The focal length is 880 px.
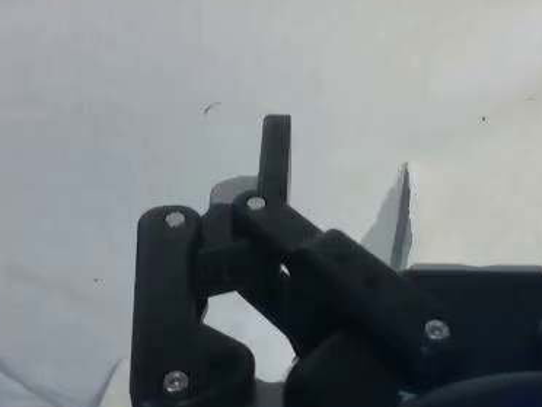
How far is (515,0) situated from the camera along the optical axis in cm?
57.4

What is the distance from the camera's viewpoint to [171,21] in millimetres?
601

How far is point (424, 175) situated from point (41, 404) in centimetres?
46.5

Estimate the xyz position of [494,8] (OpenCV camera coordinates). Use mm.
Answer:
(145, -127, 578)

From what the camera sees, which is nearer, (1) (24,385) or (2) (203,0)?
(2) (203,0)

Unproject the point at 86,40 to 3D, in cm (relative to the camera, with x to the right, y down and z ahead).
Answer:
(-12.3, -10.9, 61.5)

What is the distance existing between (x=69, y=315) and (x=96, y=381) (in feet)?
0.301

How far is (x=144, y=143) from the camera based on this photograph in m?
0.670

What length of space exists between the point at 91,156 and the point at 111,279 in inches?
5.24

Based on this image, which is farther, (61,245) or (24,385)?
(24,385)

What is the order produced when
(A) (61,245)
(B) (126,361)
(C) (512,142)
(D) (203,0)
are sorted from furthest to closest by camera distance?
(B) (126,361)
(A) (61,245)
(C) (512,142)
(D) (203,0)

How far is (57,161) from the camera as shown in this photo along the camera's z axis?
68.7 cm

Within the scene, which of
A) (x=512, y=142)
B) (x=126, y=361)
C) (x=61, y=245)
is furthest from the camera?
(x=126, y=361)

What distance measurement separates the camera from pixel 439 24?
0.588 m

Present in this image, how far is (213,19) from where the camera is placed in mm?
598

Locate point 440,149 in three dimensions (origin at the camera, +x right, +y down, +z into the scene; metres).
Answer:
(0.126, -0.040, 0.655)

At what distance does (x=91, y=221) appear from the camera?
2.382 feet

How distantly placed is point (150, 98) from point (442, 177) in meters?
0.224

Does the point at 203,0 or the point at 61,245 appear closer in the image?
the point at 203,0

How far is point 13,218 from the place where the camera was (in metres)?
0.728

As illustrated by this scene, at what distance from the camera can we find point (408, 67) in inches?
24.07

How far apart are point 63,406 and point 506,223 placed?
0.474 m

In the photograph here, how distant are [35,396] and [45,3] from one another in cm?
43.6
